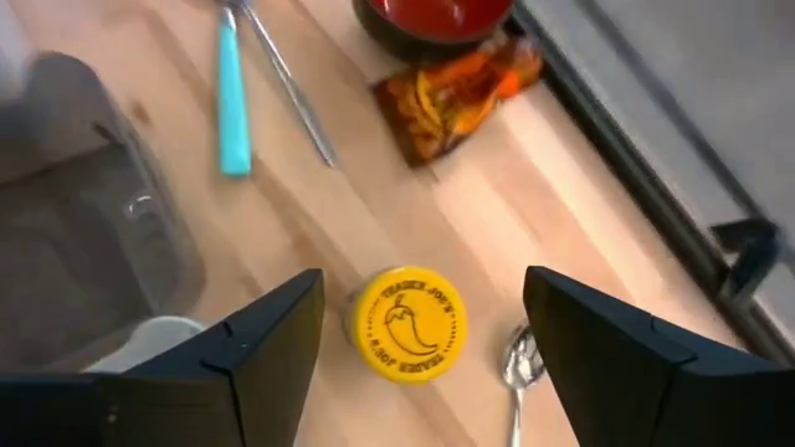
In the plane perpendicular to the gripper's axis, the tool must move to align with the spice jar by 1 cm to the left and 4 cm down.
